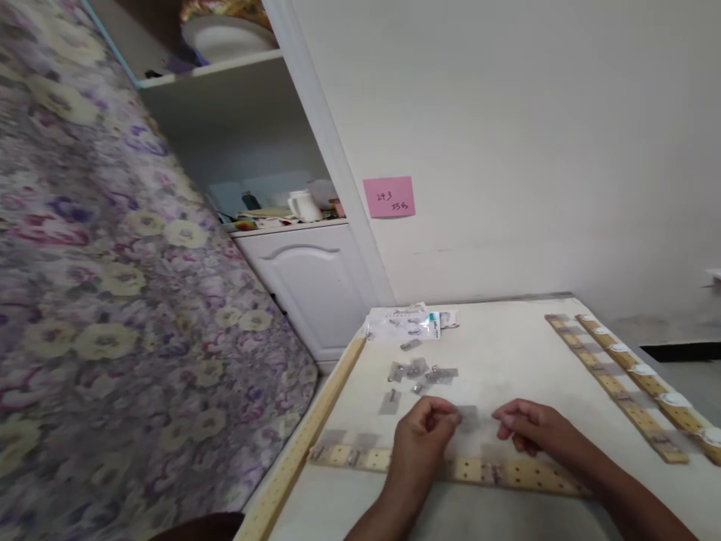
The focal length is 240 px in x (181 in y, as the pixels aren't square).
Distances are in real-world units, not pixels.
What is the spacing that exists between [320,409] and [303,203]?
759 mm

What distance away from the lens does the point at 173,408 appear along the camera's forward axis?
0.781 meters

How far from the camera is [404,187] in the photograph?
0.674 m

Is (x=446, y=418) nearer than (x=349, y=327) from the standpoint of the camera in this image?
Yes

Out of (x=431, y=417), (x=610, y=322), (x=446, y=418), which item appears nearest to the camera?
(x=446, y=418)

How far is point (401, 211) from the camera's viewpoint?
2.345ft

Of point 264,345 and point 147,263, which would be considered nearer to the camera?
point 147,263

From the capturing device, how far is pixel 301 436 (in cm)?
47.5

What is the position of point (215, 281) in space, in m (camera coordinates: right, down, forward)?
(-0.427, 0.043, 0.925)

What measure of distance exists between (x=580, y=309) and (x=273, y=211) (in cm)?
105.2

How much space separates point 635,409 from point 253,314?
104.5 cm

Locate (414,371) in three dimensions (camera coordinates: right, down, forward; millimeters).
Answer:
(122, 298, 538)

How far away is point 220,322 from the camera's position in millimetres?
945

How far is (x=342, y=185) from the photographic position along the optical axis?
2.379ft

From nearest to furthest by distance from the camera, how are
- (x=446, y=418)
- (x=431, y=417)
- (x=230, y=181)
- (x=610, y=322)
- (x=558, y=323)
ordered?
(x=446, y=418) < (x=431, y=417) < (x=558, y=323) < (x=610, y=322) < (x=230, y=181)

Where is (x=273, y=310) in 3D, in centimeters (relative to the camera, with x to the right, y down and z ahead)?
(-29.6, 19.1, 102.4)

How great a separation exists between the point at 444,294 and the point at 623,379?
54.9 cm

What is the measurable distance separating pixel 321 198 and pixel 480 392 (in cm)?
94.4

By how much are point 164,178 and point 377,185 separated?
551 millimetres

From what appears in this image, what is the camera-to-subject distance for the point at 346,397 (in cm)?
53.7

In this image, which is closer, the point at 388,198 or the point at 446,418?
the point at 446,418

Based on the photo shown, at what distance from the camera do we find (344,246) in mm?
844

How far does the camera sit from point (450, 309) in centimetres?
74.8
